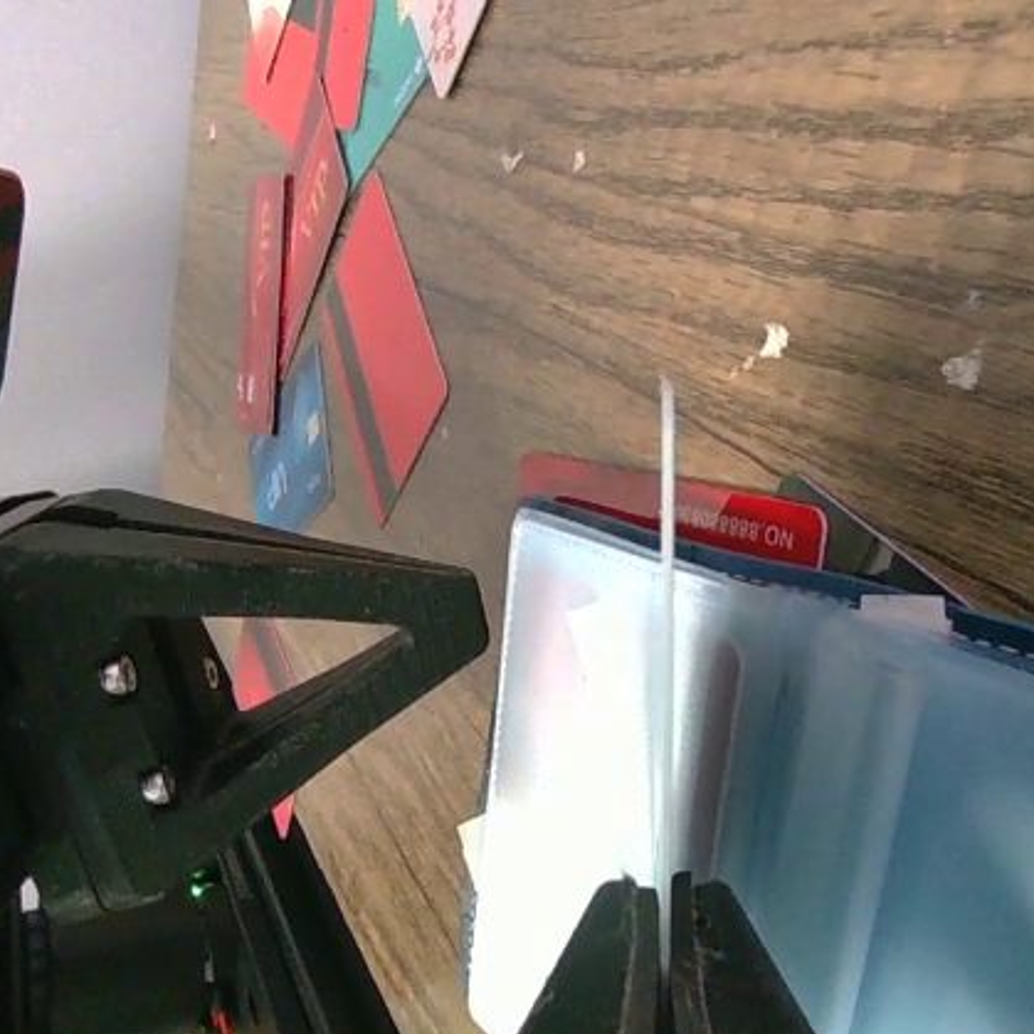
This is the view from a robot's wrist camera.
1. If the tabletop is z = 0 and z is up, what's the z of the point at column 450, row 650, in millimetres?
~17 millimetres
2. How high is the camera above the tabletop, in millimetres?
~96 millimetres
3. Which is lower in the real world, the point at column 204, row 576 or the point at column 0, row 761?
the point at column 204, row 576
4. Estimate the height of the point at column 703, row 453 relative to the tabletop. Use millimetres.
~0 millimetres
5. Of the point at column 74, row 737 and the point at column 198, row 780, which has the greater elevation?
the point at column 74, row 737
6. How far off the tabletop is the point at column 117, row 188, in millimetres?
~22 millimetres
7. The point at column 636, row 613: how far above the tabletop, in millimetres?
~16 millimetres
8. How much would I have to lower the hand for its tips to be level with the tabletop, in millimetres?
~38 millimetres
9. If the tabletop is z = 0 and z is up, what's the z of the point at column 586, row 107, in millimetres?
~0 millimetres
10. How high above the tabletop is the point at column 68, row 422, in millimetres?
~39 millimetres
